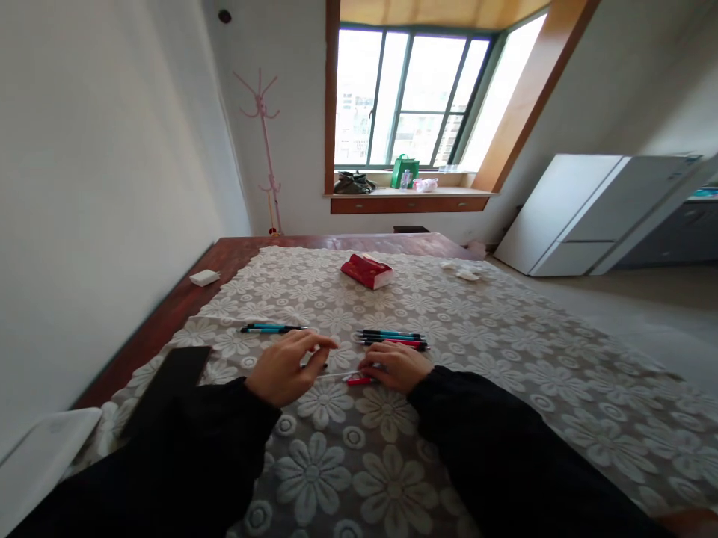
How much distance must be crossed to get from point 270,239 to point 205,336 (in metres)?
0.62

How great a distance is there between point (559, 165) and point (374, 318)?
2.04 m

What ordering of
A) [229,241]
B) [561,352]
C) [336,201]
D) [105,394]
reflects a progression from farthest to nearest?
[336,201], [229,241], [561,352], [105,394]

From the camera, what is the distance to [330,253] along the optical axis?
83.9 cm

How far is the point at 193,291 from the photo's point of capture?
1.904 ft

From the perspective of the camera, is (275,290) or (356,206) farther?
(356,206)

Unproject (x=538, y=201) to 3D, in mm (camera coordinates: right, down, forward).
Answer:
(1292, -657, 1880)

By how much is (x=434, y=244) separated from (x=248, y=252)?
73.4cm

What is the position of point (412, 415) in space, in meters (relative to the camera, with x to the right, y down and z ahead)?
(0.077, 0.285, 0.356)

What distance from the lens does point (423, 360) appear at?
1.260 ft

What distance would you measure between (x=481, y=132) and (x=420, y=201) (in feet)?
3.50

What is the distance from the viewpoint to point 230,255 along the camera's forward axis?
2.539 ft

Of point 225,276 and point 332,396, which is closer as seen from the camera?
point 332,396

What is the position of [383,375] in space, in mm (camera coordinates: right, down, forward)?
(37, 224, 378)

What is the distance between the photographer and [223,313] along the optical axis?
50.0 cm

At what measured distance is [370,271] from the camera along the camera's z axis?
2.065 feet

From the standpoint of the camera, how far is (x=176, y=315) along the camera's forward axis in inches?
19.55

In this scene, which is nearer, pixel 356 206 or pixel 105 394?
pixel 105 394

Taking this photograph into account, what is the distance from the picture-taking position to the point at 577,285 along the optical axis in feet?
6.53

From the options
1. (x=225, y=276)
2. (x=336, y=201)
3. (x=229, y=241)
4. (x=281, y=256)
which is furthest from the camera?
(x=336, y=201)

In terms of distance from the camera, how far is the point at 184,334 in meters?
0.44

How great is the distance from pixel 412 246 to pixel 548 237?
5.011ft

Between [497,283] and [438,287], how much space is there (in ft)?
0.61
